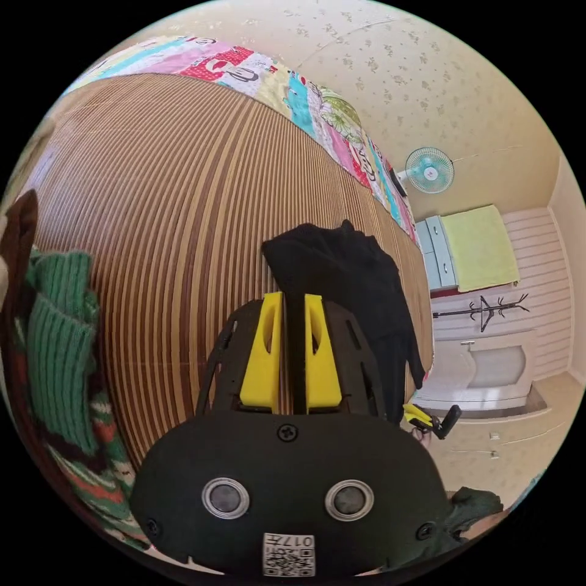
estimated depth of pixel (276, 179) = 9.5 in.
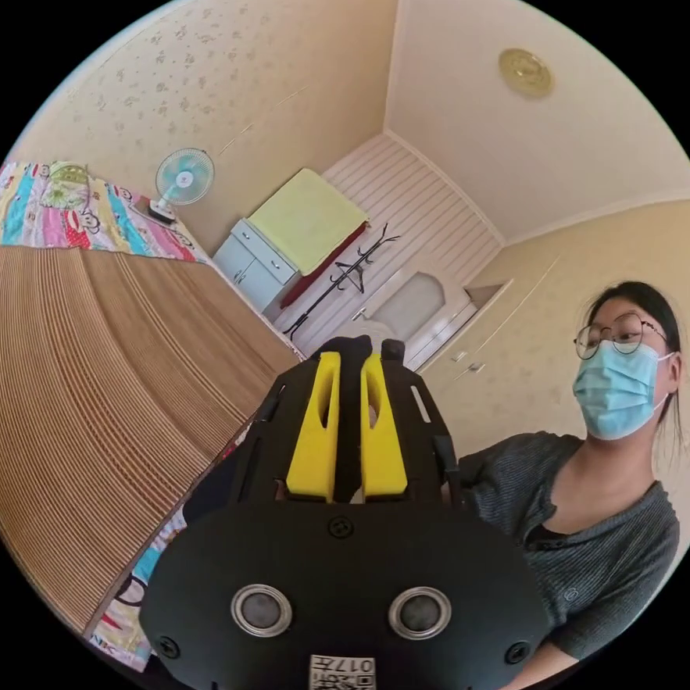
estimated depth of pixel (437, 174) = 90.1 in.
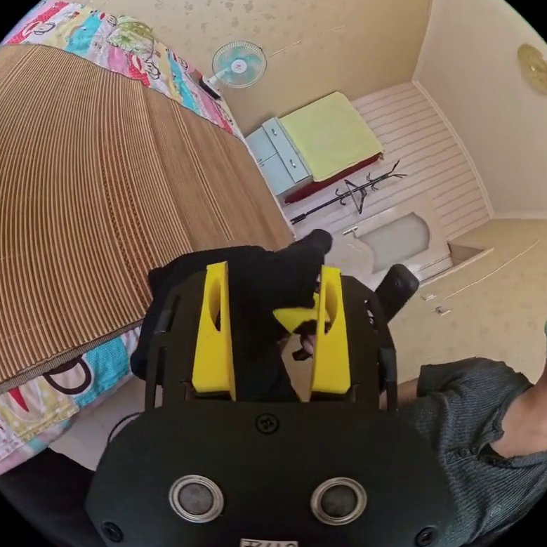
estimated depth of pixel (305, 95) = 65.9 in.
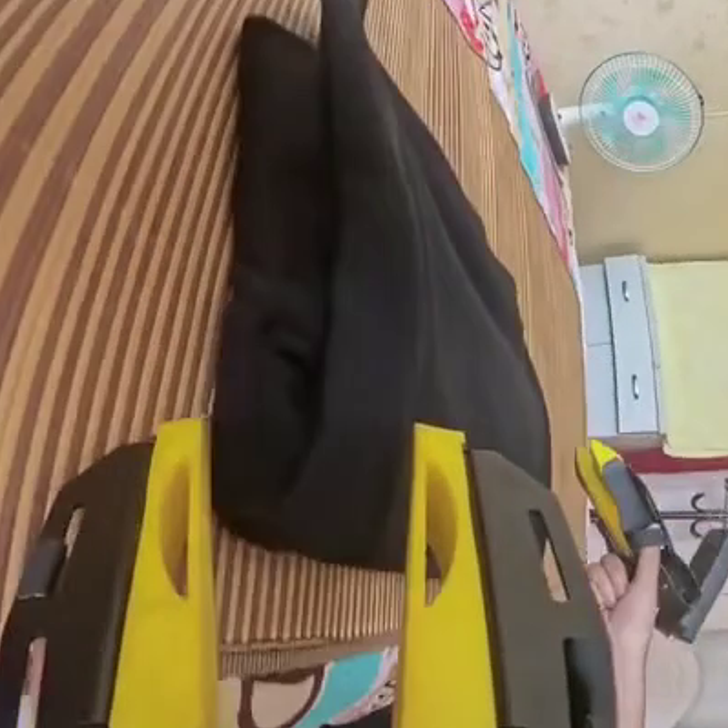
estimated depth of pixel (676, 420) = 80.5 in.
